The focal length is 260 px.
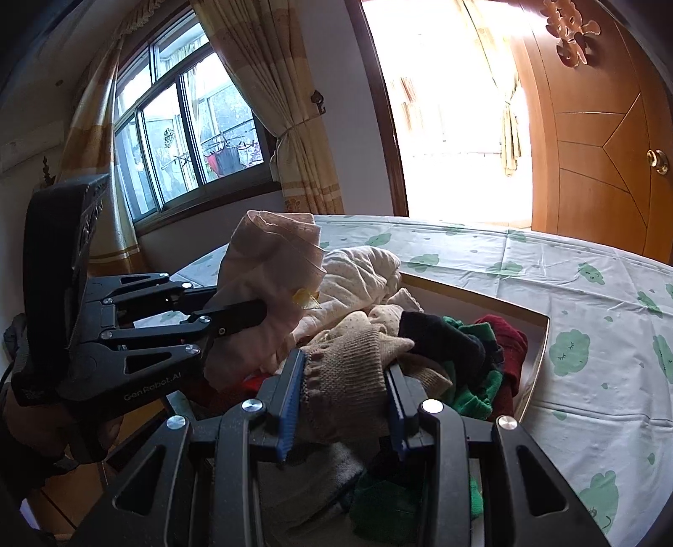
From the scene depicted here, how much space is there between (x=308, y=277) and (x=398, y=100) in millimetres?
2201

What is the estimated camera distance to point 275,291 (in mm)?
153

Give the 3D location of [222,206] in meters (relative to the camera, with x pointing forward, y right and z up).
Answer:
(1.317, -0.667, 0.477)

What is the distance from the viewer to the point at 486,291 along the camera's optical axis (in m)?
0.282

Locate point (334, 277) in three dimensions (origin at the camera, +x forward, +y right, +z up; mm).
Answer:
(223, -4, 10)

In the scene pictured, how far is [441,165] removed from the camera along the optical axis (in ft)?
7.555

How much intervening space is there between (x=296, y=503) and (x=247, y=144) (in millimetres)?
1595

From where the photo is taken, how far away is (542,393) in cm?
14.7

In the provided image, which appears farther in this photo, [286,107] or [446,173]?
[446,173]

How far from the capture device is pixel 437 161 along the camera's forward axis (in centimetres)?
229.3

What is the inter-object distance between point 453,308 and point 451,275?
0.093 metres

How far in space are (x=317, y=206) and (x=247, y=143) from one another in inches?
24.73

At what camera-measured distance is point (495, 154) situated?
207.2 centimetres

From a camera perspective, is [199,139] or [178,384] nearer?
[178,384]

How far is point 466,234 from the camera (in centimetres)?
44.0

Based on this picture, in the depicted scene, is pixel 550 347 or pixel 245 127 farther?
pixel 245 127

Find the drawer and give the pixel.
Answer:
(536, 366)

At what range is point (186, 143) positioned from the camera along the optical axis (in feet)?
4.263
